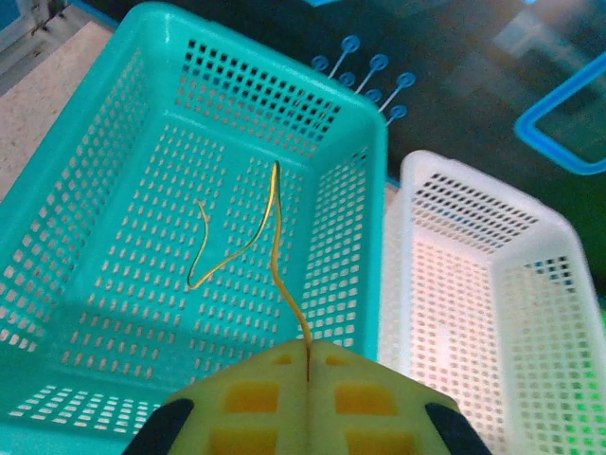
1. which one is more distant the surface at (275, 212) or the surface at (117, 149)
surface at (275, 212)
2. Compute the depth of the surface at (583, 122) in camera coordinates. I need it in cm. Round it. Number only.
39
3. distance from camera to the surface at (353, 354) in cm? Round it. Number only.
8
4. Checking: how far is the surface at (583, 122) from the surface at (275, 212) in cm? Round it. Number only.
35
5. Roughly how far is the surface at (353, 354) from the surface at (267, 151) in the actual scene in cm? Round it. Number only.
38
